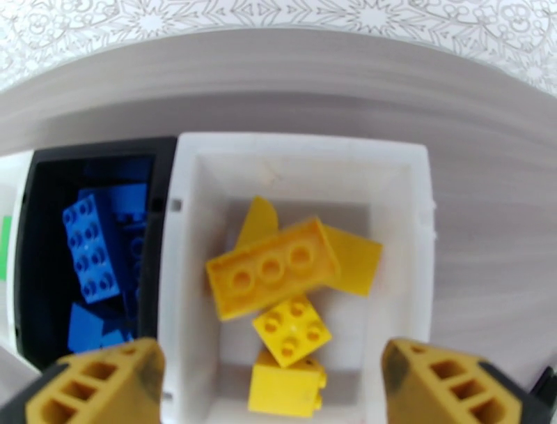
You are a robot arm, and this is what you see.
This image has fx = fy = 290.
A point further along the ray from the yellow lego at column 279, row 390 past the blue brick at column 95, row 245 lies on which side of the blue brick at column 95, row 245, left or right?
Left
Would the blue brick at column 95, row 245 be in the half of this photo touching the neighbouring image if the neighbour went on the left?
Yes
